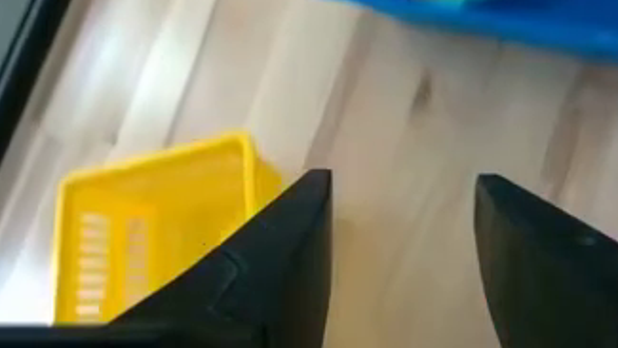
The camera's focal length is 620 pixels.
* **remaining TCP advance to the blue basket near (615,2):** 16.1 cm
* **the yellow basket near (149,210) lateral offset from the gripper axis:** 11.6 cm left
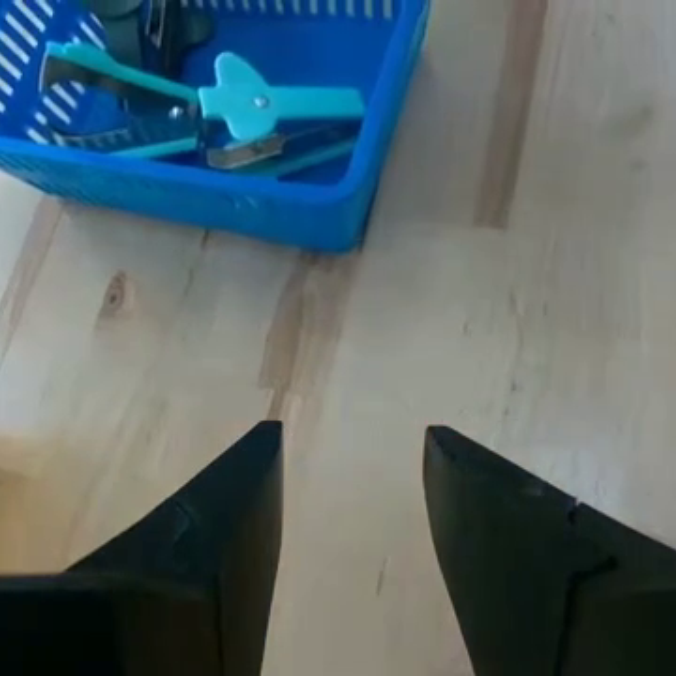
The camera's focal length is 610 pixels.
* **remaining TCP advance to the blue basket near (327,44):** 15.9 cm
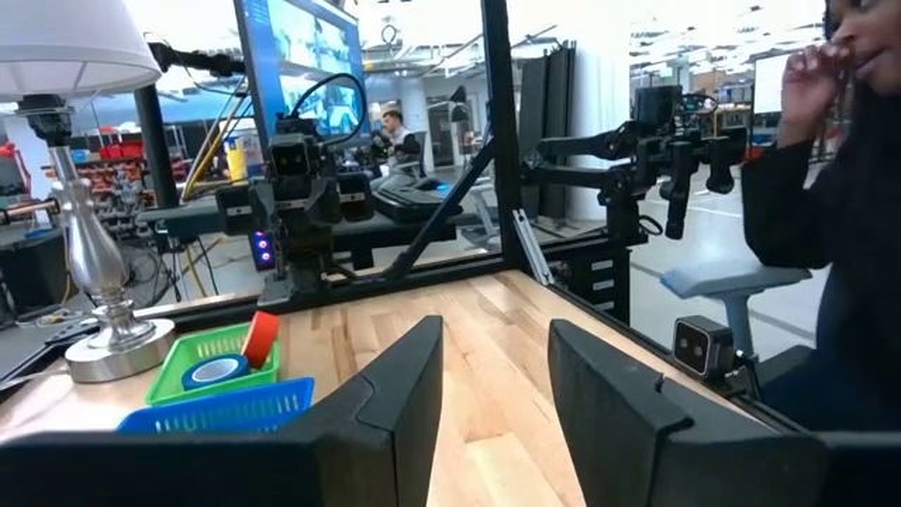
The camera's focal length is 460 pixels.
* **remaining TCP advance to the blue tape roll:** 30.6 cm
